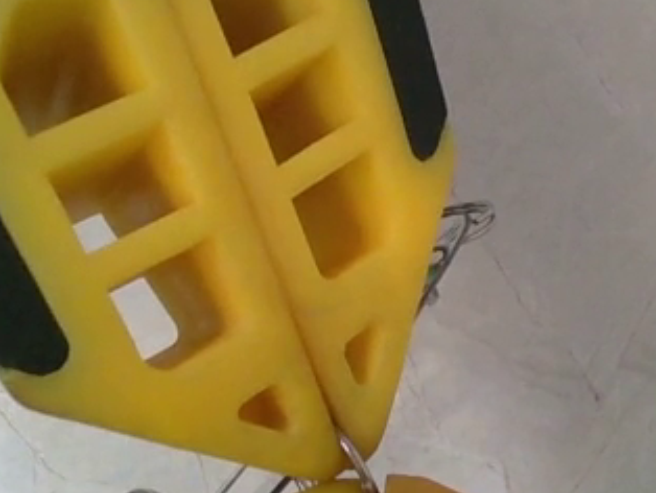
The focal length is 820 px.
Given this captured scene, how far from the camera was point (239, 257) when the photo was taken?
0.07 metres

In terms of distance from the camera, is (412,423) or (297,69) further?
(412,423)

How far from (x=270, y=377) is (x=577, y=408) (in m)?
0.26

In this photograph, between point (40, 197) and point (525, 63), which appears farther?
point (525, 63)

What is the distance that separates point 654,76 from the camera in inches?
13.22

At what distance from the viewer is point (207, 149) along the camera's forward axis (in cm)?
7.1

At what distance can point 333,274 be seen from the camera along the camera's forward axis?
83 millimetres

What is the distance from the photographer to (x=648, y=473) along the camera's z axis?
308 mm

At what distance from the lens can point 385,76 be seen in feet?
0.26

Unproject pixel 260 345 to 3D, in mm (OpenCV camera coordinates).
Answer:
(-6, 9, 78)

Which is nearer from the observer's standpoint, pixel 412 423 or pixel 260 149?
pixel 260 149

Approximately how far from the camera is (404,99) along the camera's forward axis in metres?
0.08

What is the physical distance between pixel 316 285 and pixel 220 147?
0.02 meters

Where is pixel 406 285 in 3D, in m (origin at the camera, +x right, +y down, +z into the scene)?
(0.008, 0.004, 0.086)

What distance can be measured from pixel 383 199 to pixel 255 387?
0.074 feet

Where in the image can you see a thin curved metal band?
(362, 473)

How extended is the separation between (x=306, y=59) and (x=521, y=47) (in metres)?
0.28

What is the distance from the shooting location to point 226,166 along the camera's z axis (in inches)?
2.84
